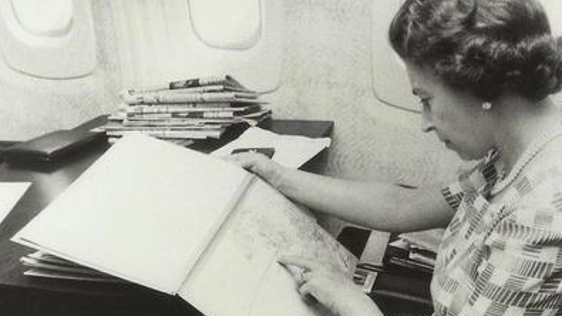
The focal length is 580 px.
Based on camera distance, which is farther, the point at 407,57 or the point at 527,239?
the point at 407,57

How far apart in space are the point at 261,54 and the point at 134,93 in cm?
42

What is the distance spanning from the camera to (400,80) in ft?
5.80

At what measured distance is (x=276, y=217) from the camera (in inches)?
44.5

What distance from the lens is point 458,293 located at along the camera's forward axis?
36.9 inches

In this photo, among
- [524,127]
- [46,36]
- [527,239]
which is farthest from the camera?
[46,36]

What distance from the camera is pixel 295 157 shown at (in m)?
1.51

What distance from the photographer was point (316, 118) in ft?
6.32

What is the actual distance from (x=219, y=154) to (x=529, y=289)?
2.88 feet

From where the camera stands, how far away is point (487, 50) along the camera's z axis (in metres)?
0.83

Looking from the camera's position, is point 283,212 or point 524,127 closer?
point 524,127

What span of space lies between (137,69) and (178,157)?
968 millimetres

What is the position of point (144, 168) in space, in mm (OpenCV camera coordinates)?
(-261, 21, 1125)

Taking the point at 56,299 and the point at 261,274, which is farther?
the point at 56,299

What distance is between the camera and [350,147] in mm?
1924

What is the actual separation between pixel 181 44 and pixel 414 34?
4.01 ft

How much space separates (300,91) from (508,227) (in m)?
1.17

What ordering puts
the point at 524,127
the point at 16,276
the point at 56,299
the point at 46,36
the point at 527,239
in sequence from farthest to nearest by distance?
the point at 46,36, the point at 56,299, the point at 16,276, the point at 524,127, the point at 527,239

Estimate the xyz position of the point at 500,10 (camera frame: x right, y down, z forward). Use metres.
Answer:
(0.31, -0.21, 0.84)

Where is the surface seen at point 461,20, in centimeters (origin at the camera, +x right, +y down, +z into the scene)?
(26, -20, 84)

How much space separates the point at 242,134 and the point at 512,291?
106 centimetres

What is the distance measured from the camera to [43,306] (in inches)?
57.3

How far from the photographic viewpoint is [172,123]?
65.9 inches
